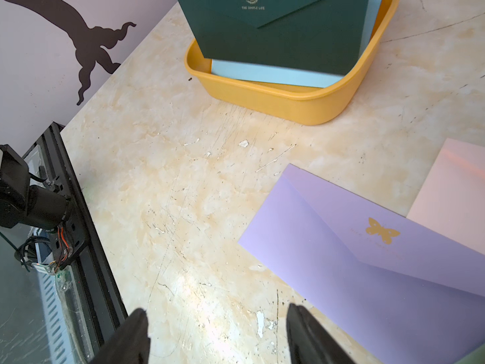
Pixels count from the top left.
Q1. From the camera's view, to catch the pink envelope at (479, 202) before it topples sideways into the dark green envelope at (290, 34), put the support on its left or right side?
A1. Left.

Q2. If a robot misplaced the pink envelope at (479, 202) onto the dark green envelope at (290, 34)'s location, which direction in the image fixes it, left or right?
A2. Right.

Q3. Which is nearer to bumping into the bottom border of the picture: the dark green envelope at (290, 34) or the pink envelope at (479, 202)?
A3. The pink envelope.

